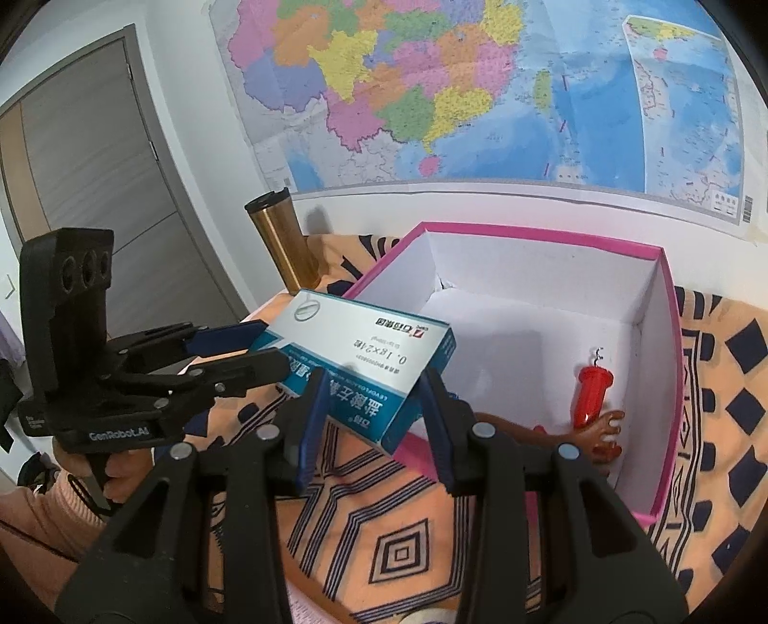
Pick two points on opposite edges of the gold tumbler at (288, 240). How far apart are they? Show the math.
Real span ≈ 6.9 cm
Opposite edges: (267, 249), (303, 235)
Span in the image = √((303 - 267)² + (249 - 235)²) = 39 px
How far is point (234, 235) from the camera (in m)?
1.140
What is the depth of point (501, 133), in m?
0.267
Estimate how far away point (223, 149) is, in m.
0.750
